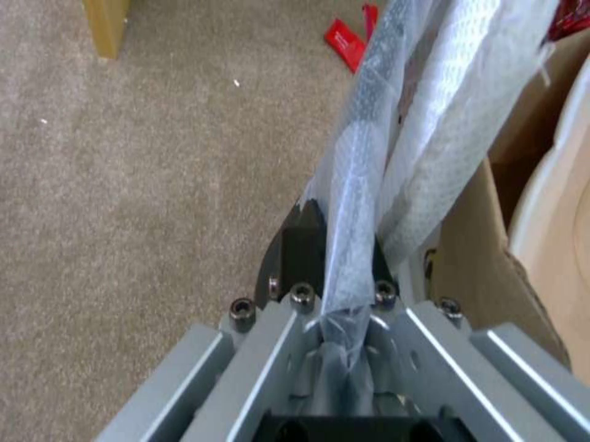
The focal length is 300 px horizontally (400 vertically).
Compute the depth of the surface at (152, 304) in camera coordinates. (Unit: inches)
13.9 inches
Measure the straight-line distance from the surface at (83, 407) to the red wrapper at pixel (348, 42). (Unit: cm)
58.0 centimetres
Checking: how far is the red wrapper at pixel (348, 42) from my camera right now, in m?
0.574 metres
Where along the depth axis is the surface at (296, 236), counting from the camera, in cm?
12.2 centimetres
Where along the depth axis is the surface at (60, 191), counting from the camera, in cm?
37.3 centimetres
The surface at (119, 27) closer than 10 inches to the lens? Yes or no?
No
